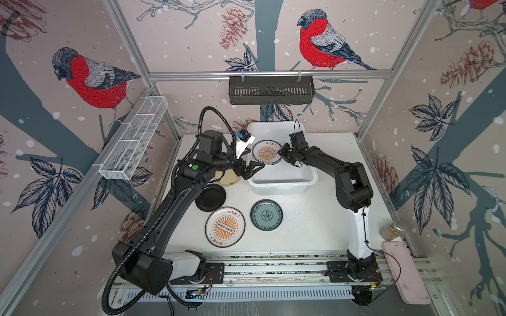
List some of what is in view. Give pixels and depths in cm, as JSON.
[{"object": "black round plate", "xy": [212, 198], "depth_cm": 93.7}, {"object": "teal floral plate", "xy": [266, 215], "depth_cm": 90.0}, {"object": "black hanging wire basket", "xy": [243, 90], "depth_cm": 95.5}]
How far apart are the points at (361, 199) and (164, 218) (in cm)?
54.9
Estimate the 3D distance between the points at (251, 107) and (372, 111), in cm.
69.6
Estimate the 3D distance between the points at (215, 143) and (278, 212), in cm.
51.7
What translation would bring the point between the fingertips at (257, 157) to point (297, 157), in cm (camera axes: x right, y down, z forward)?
17.0, 0.1, 10.5
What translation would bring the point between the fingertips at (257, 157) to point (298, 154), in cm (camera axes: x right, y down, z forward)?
17.2, -1.2, 10.1
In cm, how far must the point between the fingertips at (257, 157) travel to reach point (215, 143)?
20.1
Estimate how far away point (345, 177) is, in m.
0.58
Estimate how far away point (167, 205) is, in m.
0.44
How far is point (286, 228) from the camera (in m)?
0.86
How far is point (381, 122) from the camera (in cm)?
105.8
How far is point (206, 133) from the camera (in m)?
0.55
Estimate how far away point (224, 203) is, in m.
0.93
